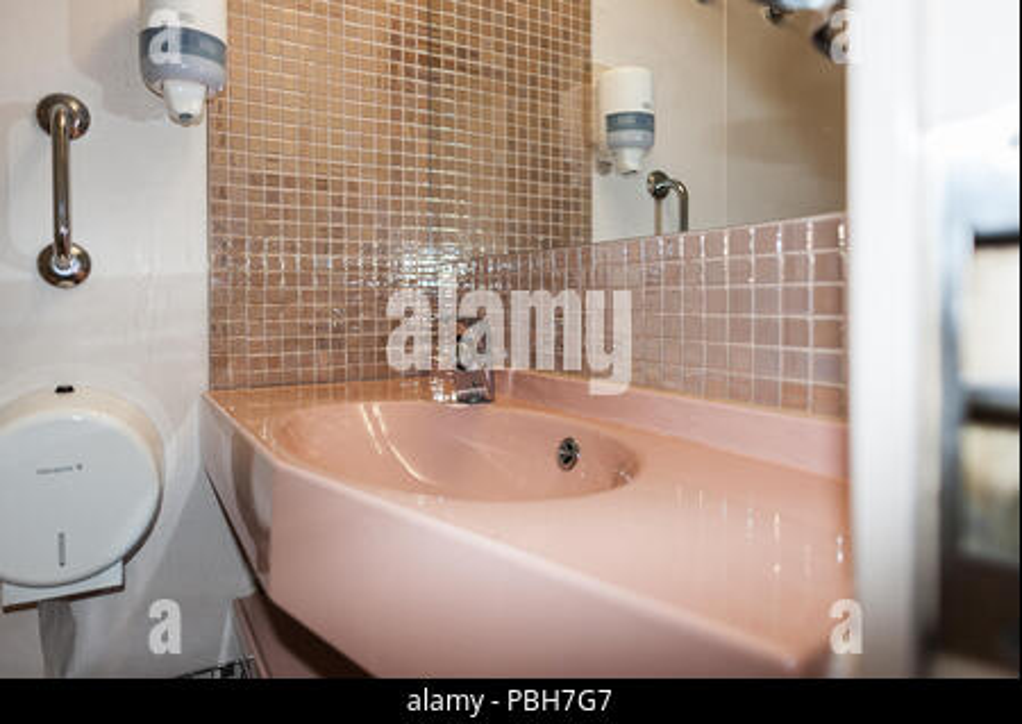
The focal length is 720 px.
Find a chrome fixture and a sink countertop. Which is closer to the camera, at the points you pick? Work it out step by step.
Chrome fixture: pixel (62, 248), depth ~ 144.4 cm
Sink countertop: pixel (652, 523), depth ~ 75.1 cm
Comparison: 75.1 < 144.4
Closer to the camera: sink countertop
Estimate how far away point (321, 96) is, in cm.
177.4
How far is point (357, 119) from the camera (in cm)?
182.9
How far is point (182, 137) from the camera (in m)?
1.615
